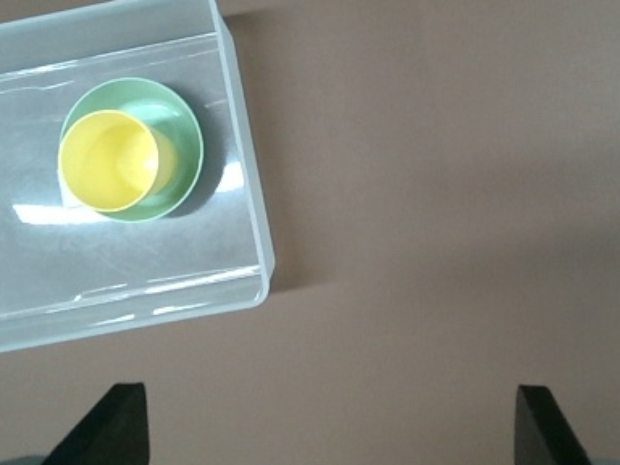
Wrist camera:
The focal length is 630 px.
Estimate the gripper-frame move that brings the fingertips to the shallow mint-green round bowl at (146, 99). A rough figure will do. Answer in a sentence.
It's 19 cm to the left, 10 cm up and 39 cm forward in the gripper's frame.
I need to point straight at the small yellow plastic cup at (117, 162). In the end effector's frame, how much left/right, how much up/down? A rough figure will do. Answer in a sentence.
Aligning the claw with the small yellow plastic cup at (117, 162) in the tool frame takes 21 cm to the left and 5 cm up.
